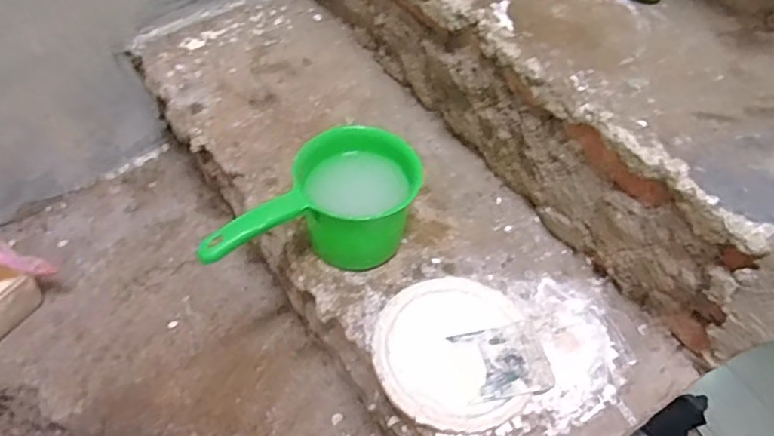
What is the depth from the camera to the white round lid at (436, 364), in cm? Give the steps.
Edges: (377, 318), (523, 317)
Actual size across the view ≈ 15.7 cm
Size in the image = sqrt((523 - 377)^2 + (318 - 317)^2) = 146 px
Focal length ≈ 590 px
Depth = focal length * actual size / size in the image = 590 * 15.7 / 146 = 63.4 cm
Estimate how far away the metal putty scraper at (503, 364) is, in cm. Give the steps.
Edges: (446, 340), (529, 323)
Actual size across the view ≈ 9.1 cm
Size in the image = sqrt((529 - 446)^2 + (340 - 323)^2) = 85 px
Depth = focal length * actual size / size in the image = 590 * 9.1 / 85 = 63.2 cm
